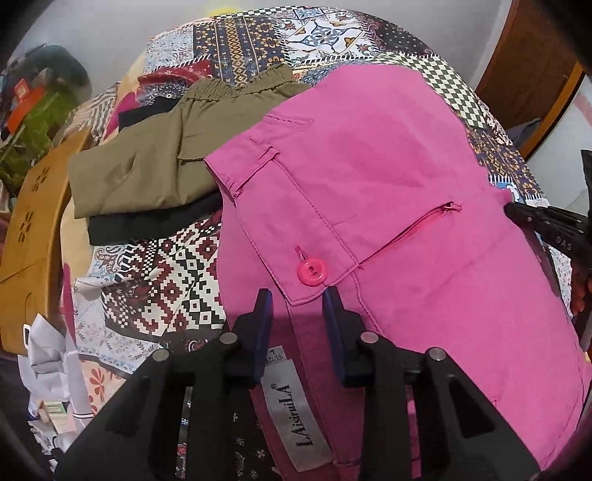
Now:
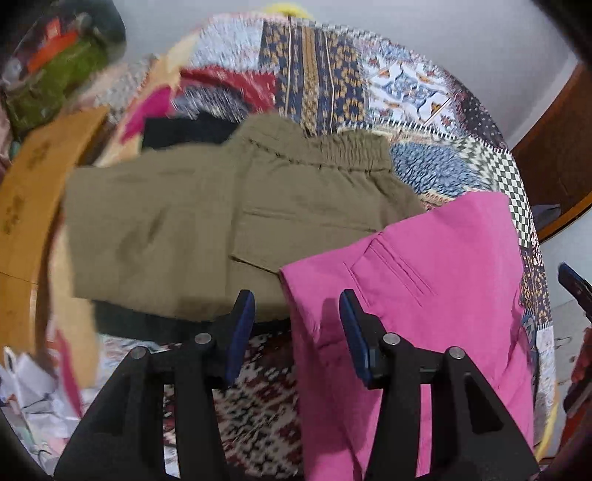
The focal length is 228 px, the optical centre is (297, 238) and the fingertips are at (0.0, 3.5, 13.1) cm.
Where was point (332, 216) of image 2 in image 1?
[244, 118]
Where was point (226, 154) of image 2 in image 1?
[173, 111]
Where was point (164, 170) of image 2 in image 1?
[134, 133]
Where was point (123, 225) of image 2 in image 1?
[109, 167]
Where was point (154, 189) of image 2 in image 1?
[128, 144]
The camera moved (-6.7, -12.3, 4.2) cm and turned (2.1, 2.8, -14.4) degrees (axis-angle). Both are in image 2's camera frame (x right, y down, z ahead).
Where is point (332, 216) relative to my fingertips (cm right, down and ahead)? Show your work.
Match in image 1: (244, 118)
Lens distortion: too large to triangulate
Depth by eye ≈ 19.2 cm
Right of the camera = (x - centre x) · depth / focal length = (332 - 297) · 19.2 / 228 = 2.9 cm
Down from the camera = (y - centre y) · depth / focal length = (216 - 238) · 19.2 / 228 = -1.9 cm
Offset = (right, down, depth) - fingertips = (2.9, -1.9, 19.2) - (0.0, 3.5, 13.1) = (2.9, -5.4, 6.1) cm
If I closed now, would that point be between the fingertips? no
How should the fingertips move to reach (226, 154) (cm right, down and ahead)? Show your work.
Match in image 1: (173, 111)
Lens distortion: too large to triangulate
Depth by eye ≈ 20.2 cm
Right of the camera ≈ -6.8 cm
Down from the camera ≈ -8.1 cm
Offset = (right, down, depth) - fingertips = (-6.8, -8.1, 20.2) - (0.0, 3.5, 13.1) = (-6.8, -11.6, 7.1) cm
If I closed now, would that point be between the fingertips? no
